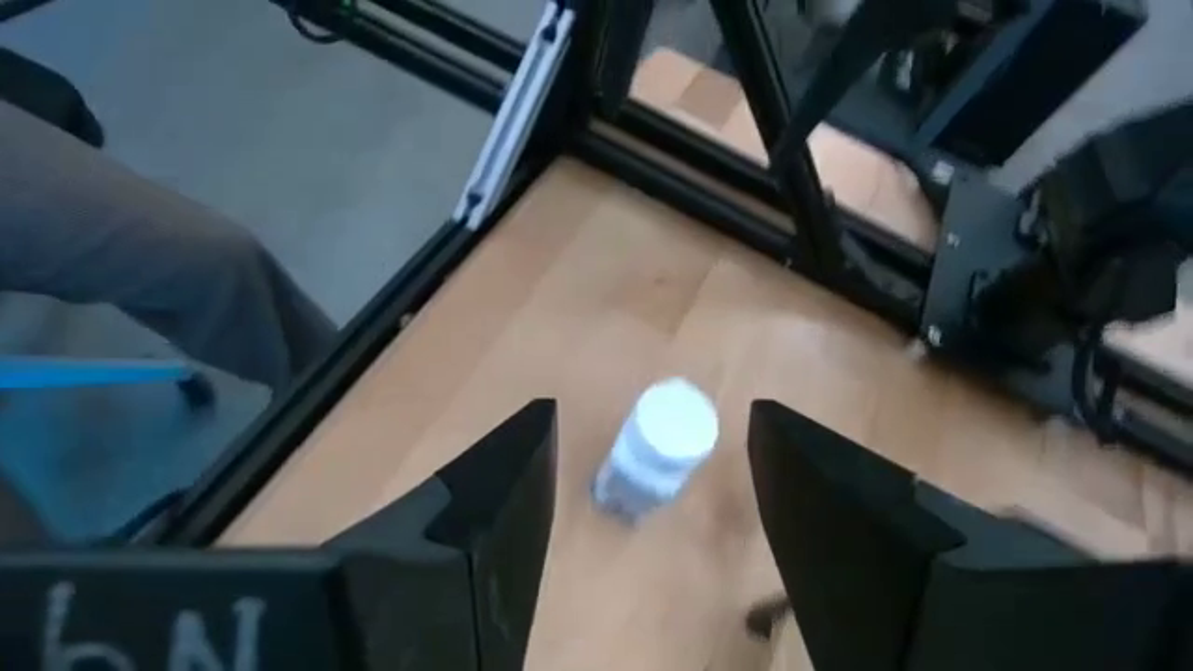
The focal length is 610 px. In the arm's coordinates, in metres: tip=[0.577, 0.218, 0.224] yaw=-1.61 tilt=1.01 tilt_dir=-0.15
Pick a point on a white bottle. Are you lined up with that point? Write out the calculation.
White bottle: at (664, 444)
Going straight down, the gripper lands at: (528, 648)
Offset right in the image ≈ 0.047 m
Offset up in the image ≈ 0.070 m
Image right, in the arm's axes = (cos(yaw), sin(yaw)) = (cos(-1.61), sin(-1.61)) = (-0.039, -0.999)
Image up, in the arm's axes = (-sin(yaw), cos(yaw)) = (0.999, -0.039)
Move = offset right · image right + offset up · image up = 0.047 · (-0.039, -0.999) + 0.070 · (0.999, -0.039) = (0.068, -0.050) m
Target = tip + move = (0.577, 0.218) + (0.068, -0.050) = (0.645, 0.168) m
Distance to move = √(0.068² + (-0.050)²) = 0.084 m
Lined up (within 0.02 m)? 0.084 ≥ 0.02, so no
